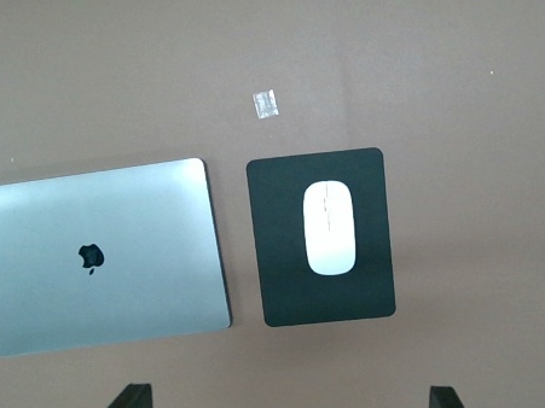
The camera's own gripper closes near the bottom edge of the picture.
Can you tell me how I should move the hand, sideways, vertically and forward or back, to get to the white mouse at pixel x=330, y=223?
0.020 m to the right; 0.022 m up; 0.406 m forward

